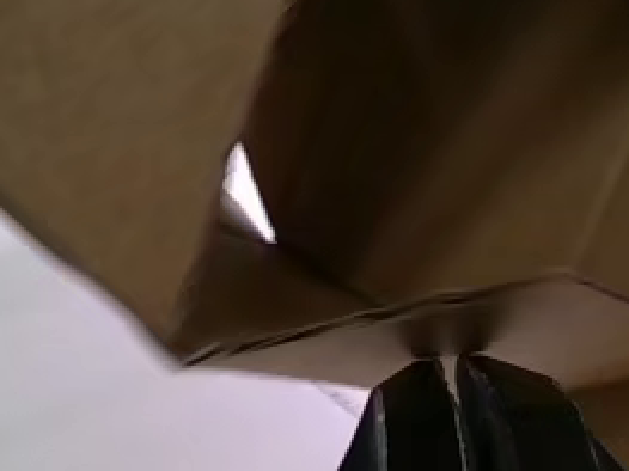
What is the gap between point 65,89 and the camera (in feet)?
0.352

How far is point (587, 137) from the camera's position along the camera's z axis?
0.417ft

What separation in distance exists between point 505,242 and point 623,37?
0.105 feet

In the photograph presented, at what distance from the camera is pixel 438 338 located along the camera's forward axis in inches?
3.83

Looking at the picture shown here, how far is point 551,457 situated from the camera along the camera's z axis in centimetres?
7.2

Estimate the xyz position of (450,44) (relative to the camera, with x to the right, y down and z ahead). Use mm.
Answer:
(20, -28, 142)

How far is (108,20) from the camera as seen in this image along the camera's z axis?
0.337 ft

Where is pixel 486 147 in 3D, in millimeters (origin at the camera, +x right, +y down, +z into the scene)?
(25, -13, 139)

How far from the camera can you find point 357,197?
0.506 feet

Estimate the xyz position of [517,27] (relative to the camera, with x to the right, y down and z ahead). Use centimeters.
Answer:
(2.9, -2.9, 13.5)

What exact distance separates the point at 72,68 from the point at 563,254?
0.222 ft

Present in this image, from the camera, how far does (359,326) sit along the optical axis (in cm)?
9.4

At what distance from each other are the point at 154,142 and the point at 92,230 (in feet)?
0.041

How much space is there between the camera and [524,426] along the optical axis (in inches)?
2.97

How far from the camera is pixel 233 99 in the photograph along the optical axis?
8.4 cm
